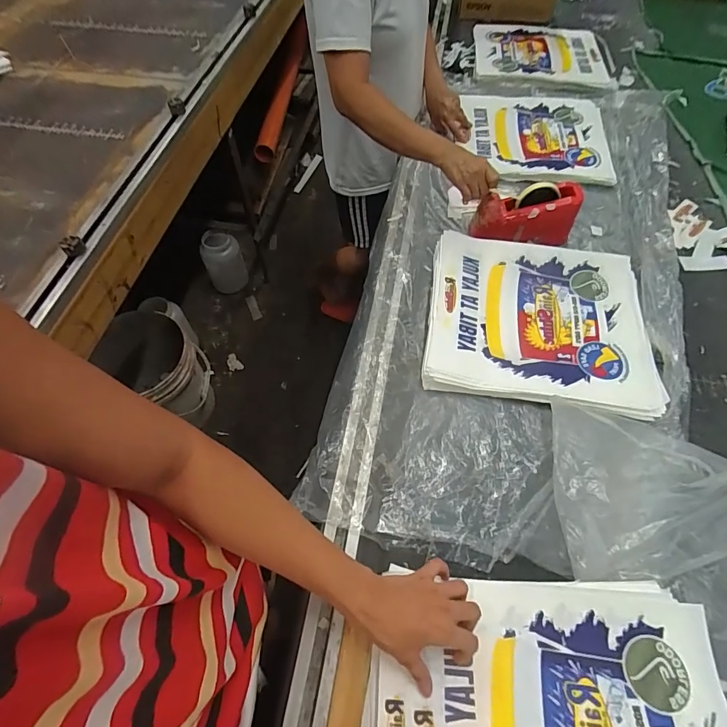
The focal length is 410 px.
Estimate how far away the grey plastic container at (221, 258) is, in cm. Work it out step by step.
Edge pixels: (212, 230), (234, 293)
Physical span: about 27.7 cm
Span in the image = sqrt((234 - 212)^2 + (293 - 230)^2) = 67 px
Distance = focal length * physical span / span in the image = 410 * 27.7 / 67 = 169.5 cm
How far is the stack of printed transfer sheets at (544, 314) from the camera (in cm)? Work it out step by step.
Edge pixels: (421, 366), (669, 400)
Physical span: about 45.7 cm
Span in the image = sqrt((669 - 421)^2 + (400 - 366)^2) = 250 px
Distance = focal length * physical span / span in the image = 410 * 45.7 / 250 = 74.9 cm
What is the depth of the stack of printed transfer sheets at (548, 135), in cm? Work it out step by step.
Edge pixels: (461, 146), (609, 150)
Physical span: about 37.2 cm
Span in the image = sqrt((609 - 461)^2 + (150 - 146)^2) = 148 px
Distance = focal length * physical span / span in the image = 410 * 37.2 / 148 = 103.1 cm
